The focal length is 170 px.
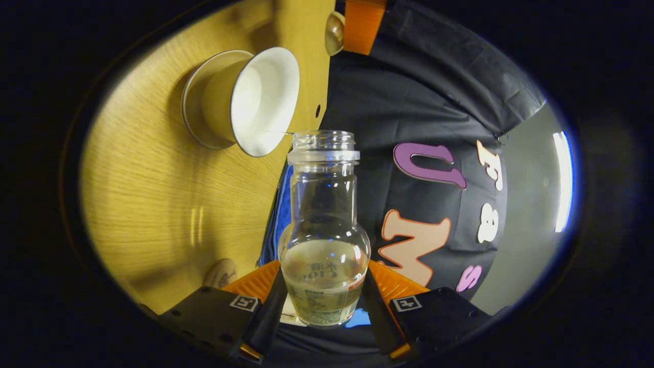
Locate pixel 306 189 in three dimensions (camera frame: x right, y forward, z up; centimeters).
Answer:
(-1.2, 8.7, 0.0)

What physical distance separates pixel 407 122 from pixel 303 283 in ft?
2.435

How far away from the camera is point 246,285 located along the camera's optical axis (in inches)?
3.21

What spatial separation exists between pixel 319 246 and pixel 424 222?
587mm

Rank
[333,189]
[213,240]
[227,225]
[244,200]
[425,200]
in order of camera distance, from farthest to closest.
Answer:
[425,200] → [244,200] → [227,225] → [213,240] → [333,189]

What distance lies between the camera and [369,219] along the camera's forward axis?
0.545 m

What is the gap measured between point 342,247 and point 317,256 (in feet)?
0.053

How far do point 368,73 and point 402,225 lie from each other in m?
0.733

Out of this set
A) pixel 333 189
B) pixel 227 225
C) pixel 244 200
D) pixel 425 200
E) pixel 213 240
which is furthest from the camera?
pixel 425 200

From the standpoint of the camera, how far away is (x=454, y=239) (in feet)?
1.668

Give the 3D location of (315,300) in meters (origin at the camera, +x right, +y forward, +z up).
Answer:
(-0.009, 0.084, -0.085)

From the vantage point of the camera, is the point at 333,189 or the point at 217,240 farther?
the point at 217,240

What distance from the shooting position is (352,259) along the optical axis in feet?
0.292

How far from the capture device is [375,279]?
9.8 centimetres

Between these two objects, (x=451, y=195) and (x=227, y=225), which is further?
(x=451, y=195)

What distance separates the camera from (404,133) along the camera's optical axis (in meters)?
0.597

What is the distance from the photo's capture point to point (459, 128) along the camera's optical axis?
0.562 metres

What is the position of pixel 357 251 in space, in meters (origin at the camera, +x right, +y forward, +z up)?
(0.018, 0.092, -0.044)

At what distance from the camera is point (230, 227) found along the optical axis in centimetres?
16.6

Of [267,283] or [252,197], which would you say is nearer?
[267,283]

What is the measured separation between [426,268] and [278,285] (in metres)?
0.645

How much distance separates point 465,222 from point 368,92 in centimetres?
78.4

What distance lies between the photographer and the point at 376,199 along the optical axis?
562mm
